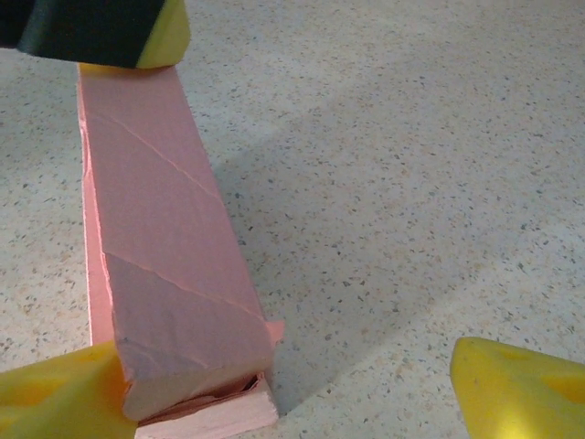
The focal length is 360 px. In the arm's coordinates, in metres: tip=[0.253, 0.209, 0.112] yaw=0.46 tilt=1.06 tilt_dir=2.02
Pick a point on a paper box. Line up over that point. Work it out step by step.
Paper box: pixel (165, 265)
Spot straight below the gripper: (297, 409)
Error right in the image ≈ -0.035 m
Error up in the image ≈ 0.020 m
Image right, in the arm's axes = (cos(yaw), sin(yaw)) = (cos(0.46), sin(0.46)) = (0.896, 0.444)
Image up, in the arm's axes = (-sin(yaw), cos(yaw)) = (-0.444, 0.896)
Move = error right × image right + error up × image up = -0.035 × (0.896, 0.444) + 0.020 × (-0.444, 0.896) = (-0.040, 0.002) m
New position = tip + move = (0.253, 0.209) + (-0.040, 0.002) = (0.213, 0.211) m
Length of the move = √((-0.040)² + 0.002²) = 0.040 m
Lined up before moving (within 0.02 m)? 0.040 ≥ 0.02, so no
